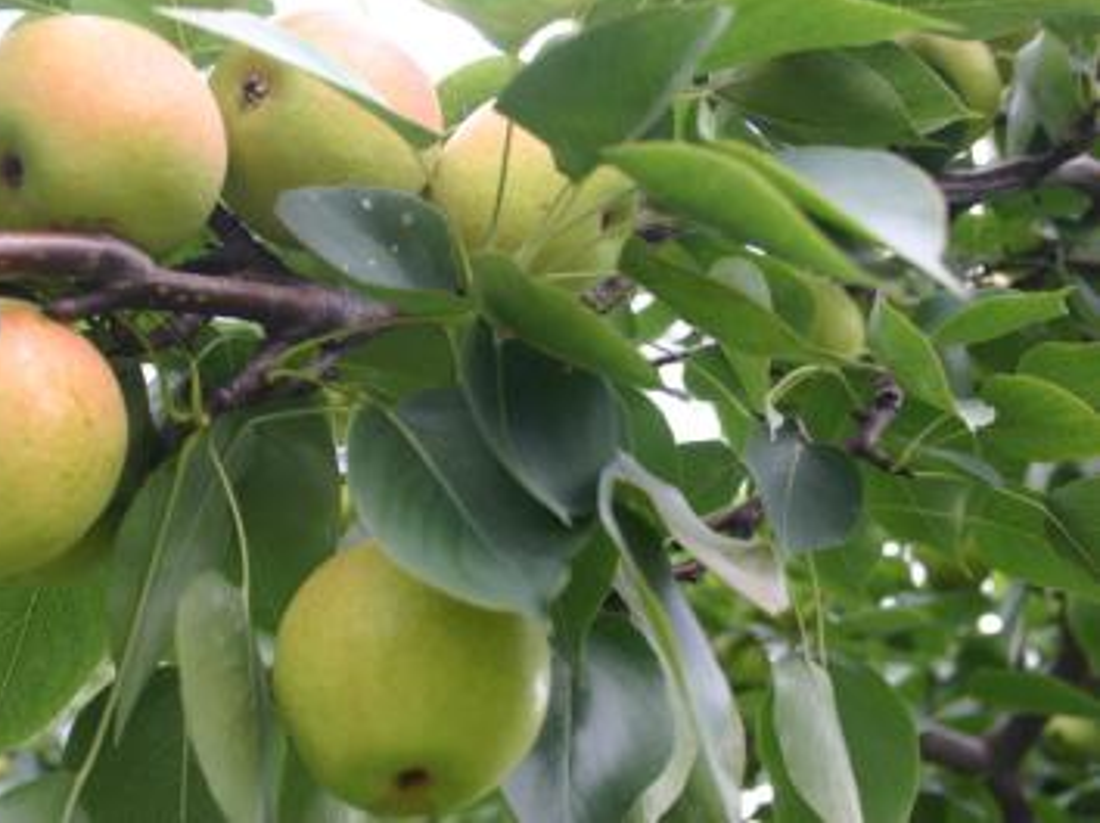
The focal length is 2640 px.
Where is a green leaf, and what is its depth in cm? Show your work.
Position in the image: (163, 563)
Edges: (116, 734), (206, 433)
Size in the image = √((206 − 116)² + (734 − 433)²) = 314 px
Real size ≈ 7.2 cm
Depth = focal length × real size ÷ size in the image = 2640 × 7.2 ÷ 314 = 60.5 cm
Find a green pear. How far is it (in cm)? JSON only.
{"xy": [88, 135], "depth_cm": 59.1}
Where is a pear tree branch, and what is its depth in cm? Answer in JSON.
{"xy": [125, 281], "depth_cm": 58.0}
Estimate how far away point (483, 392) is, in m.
0.570
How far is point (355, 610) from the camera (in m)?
0.564
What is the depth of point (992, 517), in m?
0.760
